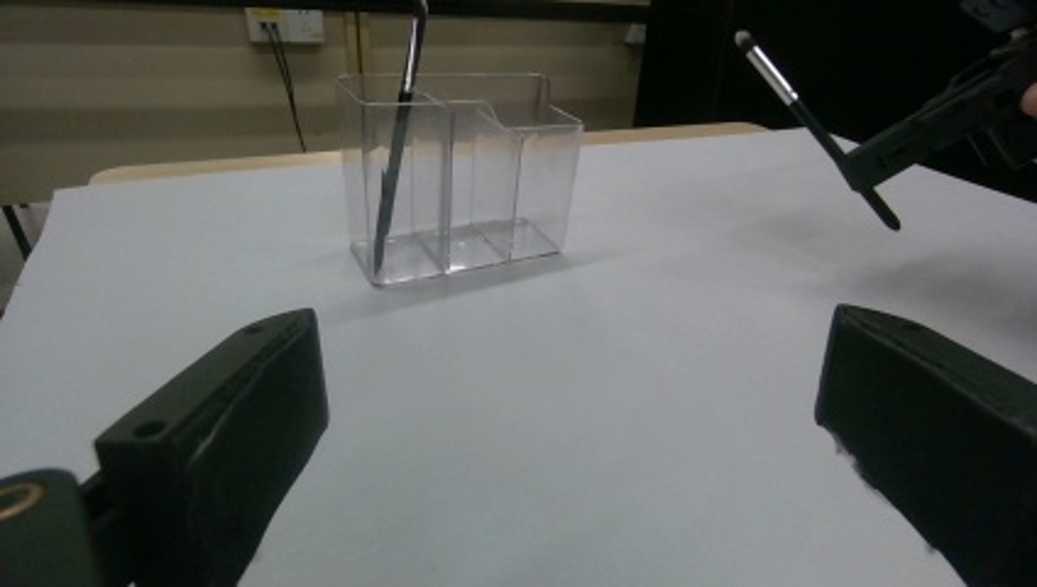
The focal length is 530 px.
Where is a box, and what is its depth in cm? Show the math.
Location: (458, 172)
Endpoints: (346, 179), (573, 179)
Size in pixels = 573 - 346 = 227 px
True size ≈ 13.0 cm
Depth = focal length × true size / size in pixels = 530 × 13.0 / 227 = 30.4 cm
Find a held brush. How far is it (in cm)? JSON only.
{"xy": [813, 123], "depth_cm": 32.1}
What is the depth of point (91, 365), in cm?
22.9
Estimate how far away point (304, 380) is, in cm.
7.9
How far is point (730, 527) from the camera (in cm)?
19.1
